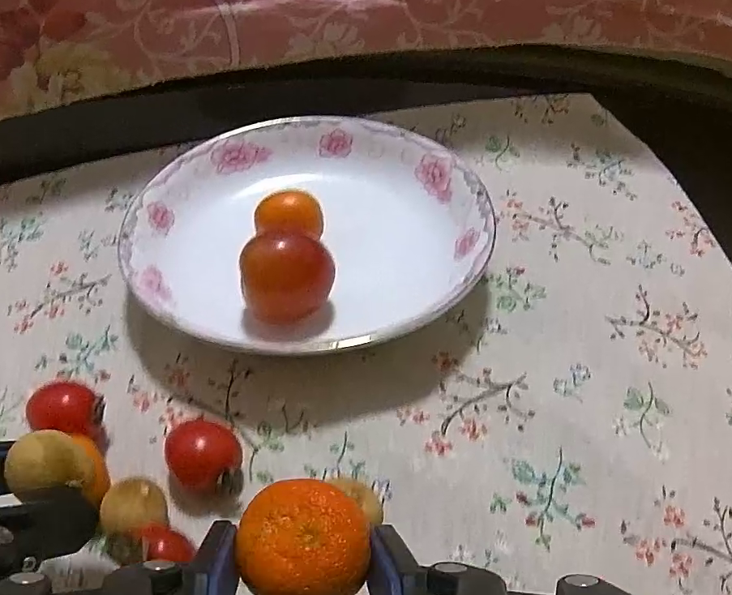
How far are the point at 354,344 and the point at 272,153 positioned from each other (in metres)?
0.166

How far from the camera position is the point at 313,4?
33.6 cm

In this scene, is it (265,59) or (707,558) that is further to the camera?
(265,59)

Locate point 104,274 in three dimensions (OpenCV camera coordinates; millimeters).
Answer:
(-141, -16, 309)

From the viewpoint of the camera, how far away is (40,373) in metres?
0.259

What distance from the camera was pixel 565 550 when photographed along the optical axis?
203 millimetres

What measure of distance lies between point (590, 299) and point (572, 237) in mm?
49

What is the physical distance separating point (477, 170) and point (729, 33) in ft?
0.734

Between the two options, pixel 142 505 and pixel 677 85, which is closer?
pixel 142 505

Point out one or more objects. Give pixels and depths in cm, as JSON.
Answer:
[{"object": "mandarin", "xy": [301, 545], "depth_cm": 12.0}, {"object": "longan", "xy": [41, 463], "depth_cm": 15.3}]

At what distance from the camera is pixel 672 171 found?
427 mm

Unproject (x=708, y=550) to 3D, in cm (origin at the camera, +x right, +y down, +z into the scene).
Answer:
(14.0, 9.3, 19.7)

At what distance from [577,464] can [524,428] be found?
0.027 metres

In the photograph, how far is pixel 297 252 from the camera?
0.830ft

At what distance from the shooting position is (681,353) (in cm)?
27.1

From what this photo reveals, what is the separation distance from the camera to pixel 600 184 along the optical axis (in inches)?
14.41

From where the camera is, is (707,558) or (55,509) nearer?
(55,509)

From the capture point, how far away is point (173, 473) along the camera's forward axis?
0.212m
